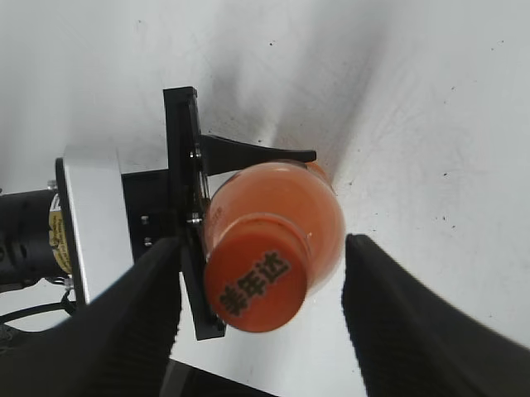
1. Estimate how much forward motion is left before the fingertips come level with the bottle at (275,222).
0.7 cm
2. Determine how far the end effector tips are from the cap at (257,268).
1.1 cm
